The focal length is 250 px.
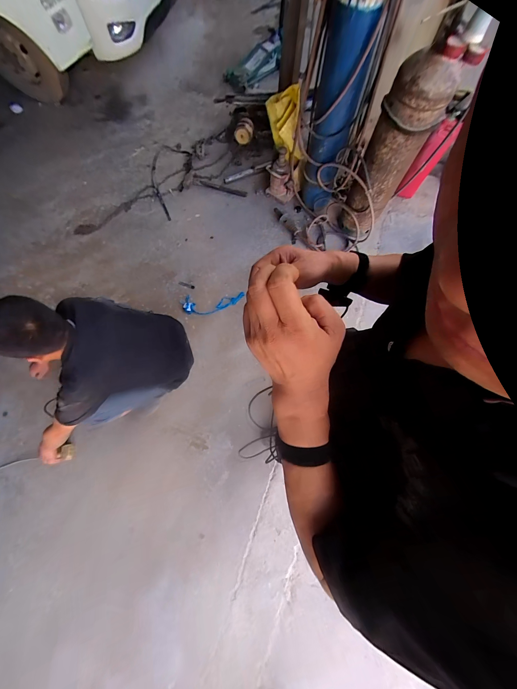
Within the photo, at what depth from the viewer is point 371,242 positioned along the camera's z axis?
1.714 m

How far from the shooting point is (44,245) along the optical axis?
167.3 cm

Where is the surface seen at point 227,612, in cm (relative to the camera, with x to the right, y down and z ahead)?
(-14.3, 121.6, 113.4)

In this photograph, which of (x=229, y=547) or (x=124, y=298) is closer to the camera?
(x=229, y=547)

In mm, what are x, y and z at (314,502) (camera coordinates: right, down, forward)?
(60, 168, 266)

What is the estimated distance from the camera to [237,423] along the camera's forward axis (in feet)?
4.664

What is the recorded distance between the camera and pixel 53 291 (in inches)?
60.83

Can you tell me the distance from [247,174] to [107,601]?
2709 mm

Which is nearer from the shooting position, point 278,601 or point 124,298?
point 278,601

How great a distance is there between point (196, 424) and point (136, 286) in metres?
0.975

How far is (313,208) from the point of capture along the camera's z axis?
71.38 inches

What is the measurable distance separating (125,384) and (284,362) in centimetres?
94.4

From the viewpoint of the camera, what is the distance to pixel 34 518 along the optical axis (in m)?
1.241

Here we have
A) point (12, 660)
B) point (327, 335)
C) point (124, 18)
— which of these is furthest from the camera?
point (124, 18)

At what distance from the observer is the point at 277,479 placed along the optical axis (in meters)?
1.297

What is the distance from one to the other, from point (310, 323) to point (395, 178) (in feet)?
5.212

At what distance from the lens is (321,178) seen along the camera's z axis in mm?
1560

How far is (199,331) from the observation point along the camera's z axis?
61.02 inches

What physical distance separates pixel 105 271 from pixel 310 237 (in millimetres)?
1378

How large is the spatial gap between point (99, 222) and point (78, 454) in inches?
60.34

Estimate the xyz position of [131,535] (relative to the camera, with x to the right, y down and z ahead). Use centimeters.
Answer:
(-63.1, 95.3, 124.2)

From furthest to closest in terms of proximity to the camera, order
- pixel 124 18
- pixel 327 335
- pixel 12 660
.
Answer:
pixel 124 18 > pixel 12 660 > pixel 327 335

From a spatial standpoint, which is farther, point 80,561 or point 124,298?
point 124,298
